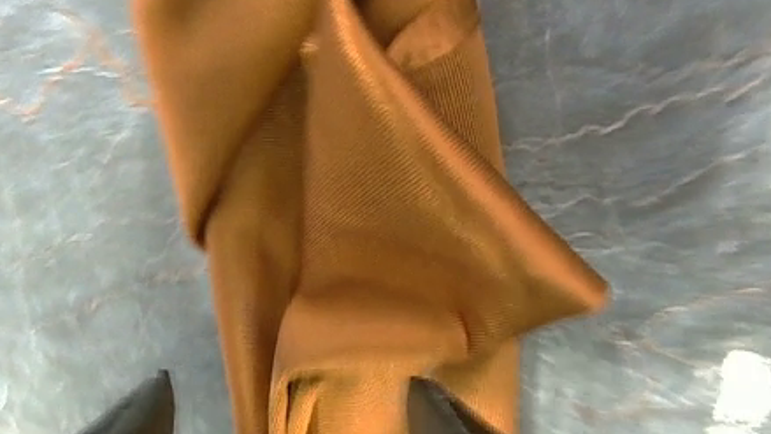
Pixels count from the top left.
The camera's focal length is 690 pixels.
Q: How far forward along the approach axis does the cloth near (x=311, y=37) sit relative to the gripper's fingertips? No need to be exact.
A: Roughly 5 cm ahead of the tips.
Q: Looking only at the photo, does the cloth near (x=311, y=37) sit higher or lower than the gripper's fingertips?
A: The cloth near (x=311, y=37) is higher in the photo.
